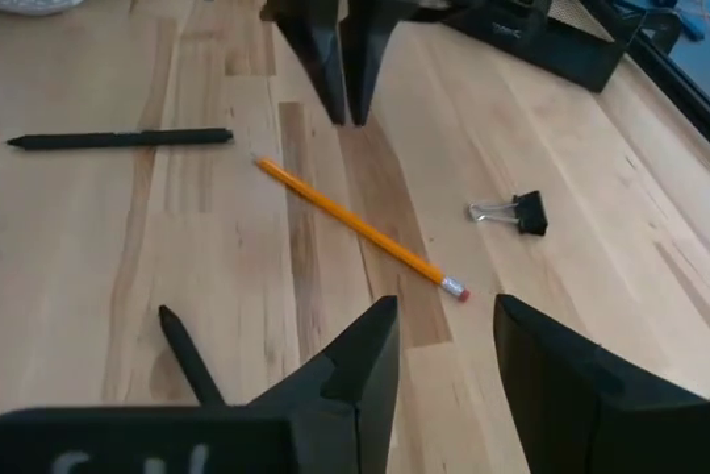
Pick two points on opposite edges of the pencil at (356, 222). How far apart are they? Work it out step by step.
Actual size ≈ 17.6 cm
Edge pixels: (259, 159), (468, 296)
Apparent size = sqrt((468 - 259)^2 + (296 - 159)^2) = 250 px
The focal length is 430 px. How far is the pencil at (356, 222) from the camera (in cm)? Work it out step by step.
Distance = focal length * actual size / apparent size = 430 * 17.6 / 250 = 30.3 cm
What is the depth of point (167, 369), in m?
0.216
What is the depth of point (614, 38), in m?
0.514
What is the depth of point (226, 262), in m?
0.258
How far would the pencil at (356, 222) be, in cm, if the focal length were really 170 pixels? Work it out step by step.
Distance = focal length * actual size / apparent size = 170 * 17.6 / 250 = 12.0 cm
